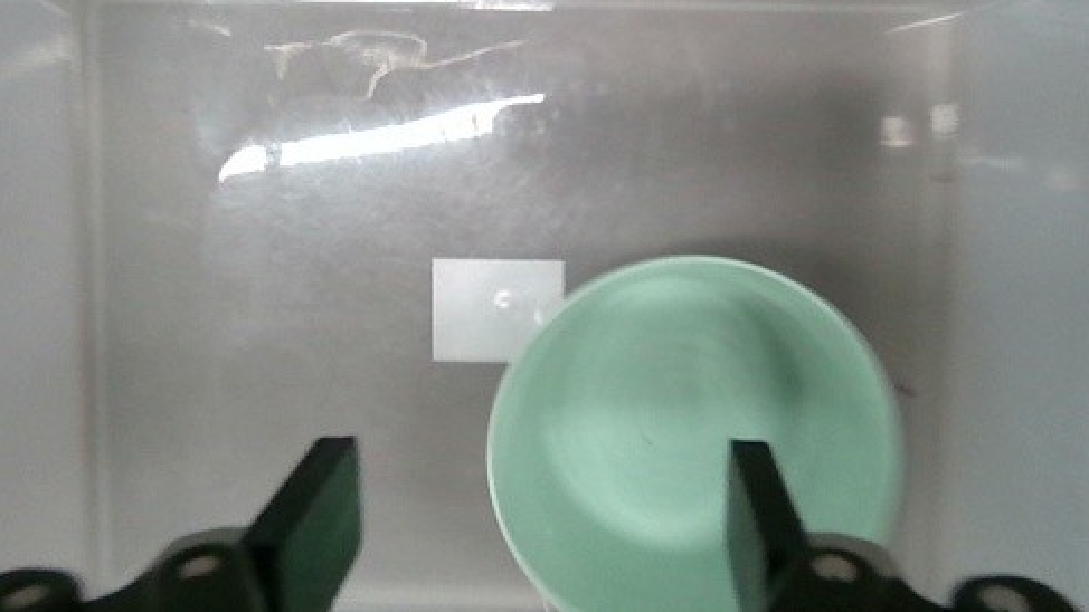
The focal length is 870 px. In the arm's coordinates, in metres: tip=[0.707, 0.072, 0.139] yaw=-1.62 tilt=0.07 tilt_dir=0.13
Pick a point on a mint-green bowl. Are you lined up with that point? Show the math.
Mint-green bowl: at (680, 354)
Spot straight below the gripper: (571, 357)
Error right in the image ≈ 0.037 m
Error up in the image ≈ 0.001 m
Image right, in the arm's axes = (cos(yaw), sin(yaw)) = (cos(-1.62), sin(-1.62)) = (-0.049, -0.999)
Image up, in the arm's axes = (-sin(yaw), cos(yaw)) = (0.999, -0.049)
Move = error right × image right + error up × image up = 0.037 × (-0.049, -0.999) + 0.001 × (0.999, -0.049) = (-0.001, -0.037) m
Goal = tip + move = (0.707, 0.072) + (-0.001, -0.037) = (0.706, 0.035) m
Distance to move = √((-0.001)² + (-0.037)²) = 0.037 m
Lined up (within 0.02 m)? 0.037 ≥ 0.02, so no
